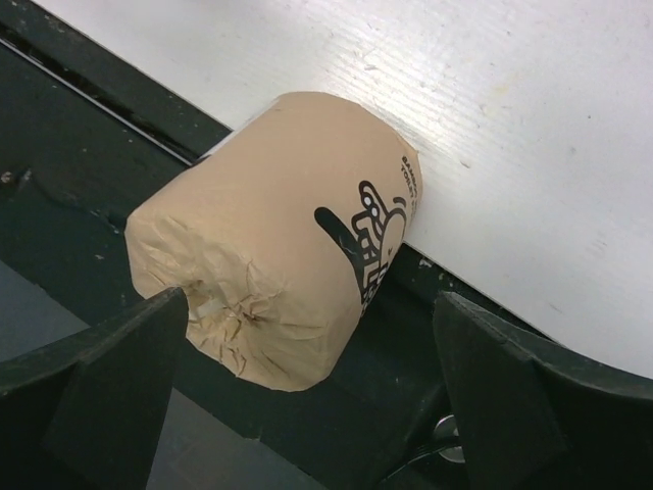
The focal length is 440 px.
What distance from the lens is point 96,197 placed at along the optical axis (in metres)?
0.296

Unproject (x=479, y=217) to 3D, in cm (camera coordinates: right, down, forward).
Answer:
(8.8, -1.6, 25.8)

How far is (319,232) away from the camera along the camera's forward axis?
0.165m

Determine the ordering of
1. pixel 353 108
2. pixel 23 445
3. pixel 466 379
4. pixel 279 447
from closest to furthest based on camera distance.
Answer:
1. pixel 23 445
2. pixel 466 379
3. pixel 353 108
4. pixel 279 447

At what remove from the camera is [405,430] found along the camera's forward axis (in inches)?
10.78

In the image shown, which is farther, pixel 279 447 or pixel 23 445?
pixel 279 447

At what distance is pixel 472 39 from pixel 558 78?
0.052 meters

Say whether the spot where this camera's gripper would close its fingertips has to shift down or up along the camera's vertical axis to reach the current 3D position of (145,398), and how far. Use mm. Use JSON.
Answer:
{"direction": "down", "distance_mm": 21}

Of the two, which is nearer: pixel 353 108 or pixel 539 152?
pixel 353 108

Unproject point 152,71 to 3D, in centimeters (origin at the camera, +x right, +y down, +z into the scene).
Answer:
(-11.3, -11.3, 28.5)

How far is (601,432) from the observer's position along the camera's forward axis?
6.4cm

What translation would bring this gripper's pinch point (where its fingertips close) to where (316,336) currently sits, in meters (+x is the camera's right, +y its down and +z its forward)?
(0.002, 0.015, 0.011)

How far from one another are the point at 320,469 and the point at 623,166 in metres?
0.255

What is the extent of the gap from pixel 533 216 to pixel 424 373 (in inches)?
4.38

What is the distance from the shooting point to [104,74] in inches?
11.43

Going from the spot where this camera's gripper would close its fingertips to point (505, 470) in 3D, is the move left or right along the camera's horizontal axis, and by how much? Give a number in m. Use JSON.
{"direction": "right", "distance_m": 0.044}

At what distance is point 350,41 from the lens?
0.262m

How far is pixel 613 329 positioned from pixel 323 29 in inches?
9.49

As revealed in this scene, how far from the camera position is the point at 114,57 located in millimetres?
288

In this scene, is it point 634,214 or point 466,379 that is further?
point 634,214

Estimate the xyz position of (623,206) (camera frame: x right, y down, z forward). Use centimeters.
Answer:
(16.3, -2.1, 24.4)

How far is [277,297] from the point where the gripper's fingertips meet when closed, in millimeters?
11

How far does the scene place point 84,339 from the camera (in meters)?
0.096

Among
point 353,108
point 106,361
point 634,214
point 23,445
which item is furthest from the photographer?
point 634,214

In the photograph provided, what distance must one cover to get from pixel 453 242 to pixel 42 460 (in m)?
0.229

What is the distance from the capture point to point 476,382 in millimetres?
111

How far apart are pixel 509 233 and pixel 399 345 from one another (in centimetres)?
9.3
